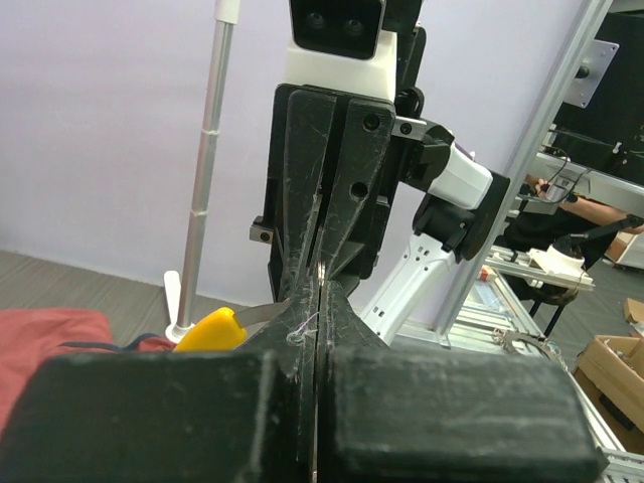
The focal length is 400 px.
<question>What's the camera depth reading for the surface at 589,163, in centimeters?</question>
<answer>86.3 cm</answer>
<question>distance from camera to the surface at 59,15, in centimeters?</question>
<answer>63.8 cm</answer>
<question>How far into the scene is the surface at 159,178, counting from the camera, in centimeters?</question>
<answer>74.9 cm</answer>
